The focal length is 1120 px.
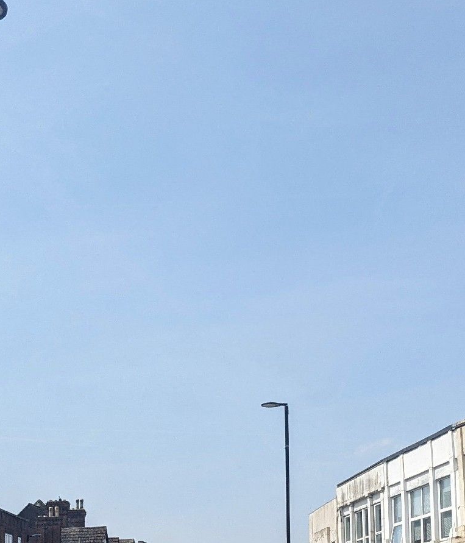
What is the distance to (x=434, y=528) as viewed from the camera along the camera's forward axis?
104ft

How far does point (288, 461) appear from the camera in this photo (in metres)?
36.1

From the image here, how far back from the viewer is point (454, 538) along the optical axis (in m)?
29.5

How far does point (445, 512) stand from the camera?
1221 inches

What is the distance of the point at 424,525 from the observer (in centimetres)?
3264

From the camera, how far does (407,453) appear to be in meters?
34.0
